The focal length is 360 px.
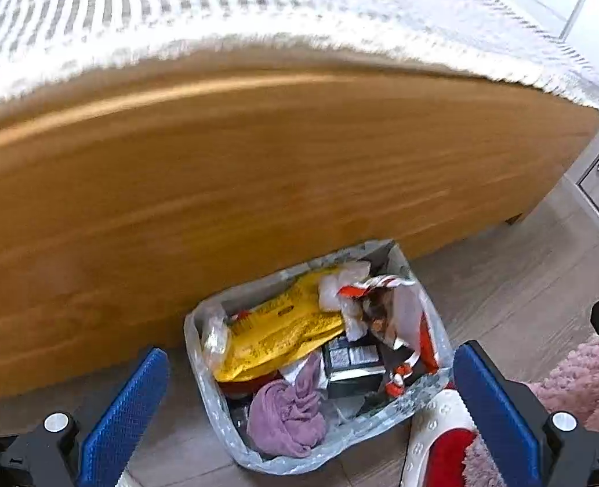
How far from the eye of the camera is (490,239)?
29.94 inches

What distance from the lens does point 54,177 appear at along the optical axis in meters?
0.168

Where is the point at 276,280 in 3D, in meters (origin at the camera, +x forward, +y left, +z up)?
(0.376, 0.024, -0.038)

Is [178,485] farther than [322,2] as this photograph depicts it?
Yes

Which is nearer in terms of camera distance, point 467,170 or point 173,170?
point 173,170

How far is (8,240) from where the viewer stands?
0.575ft

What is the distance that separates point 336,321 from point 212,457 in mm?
263

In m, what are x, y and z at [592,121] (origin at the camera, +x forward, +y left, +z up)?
(0.478, -0.553, 0.235)

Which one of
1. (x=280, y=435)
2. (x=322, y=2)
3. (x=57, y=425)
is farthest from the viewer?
(x=280, y=435)

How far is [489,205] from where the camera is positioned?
0.553 meters

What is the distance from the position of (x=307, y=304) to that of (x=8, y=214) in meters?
0.291

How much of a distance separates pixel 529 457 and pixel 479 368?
0.111 ft

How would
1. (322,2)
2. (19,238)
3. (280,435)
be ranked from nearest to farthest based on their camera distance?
(19,238)
(322,2)
(280,435)

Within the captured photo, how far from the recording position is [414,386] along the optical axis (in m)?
0.341

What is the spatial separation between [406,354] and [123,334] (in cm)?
29.5

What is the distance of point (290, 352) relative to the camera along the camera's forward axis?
0.351 m

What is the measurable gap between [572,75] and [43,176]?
60.9 centimetres

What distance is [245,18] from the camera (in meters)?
0.183

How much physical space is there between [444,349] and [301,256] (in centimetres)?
18.9

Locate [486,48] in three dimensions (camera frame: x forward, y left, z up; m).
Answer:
(0.280, -0.183, 0.194)

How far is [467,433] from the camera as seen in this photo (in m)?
0.370

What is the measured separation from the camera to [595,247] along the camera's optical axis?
85.7cm

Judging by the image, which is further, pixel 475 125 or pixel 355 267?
pixel 355 267
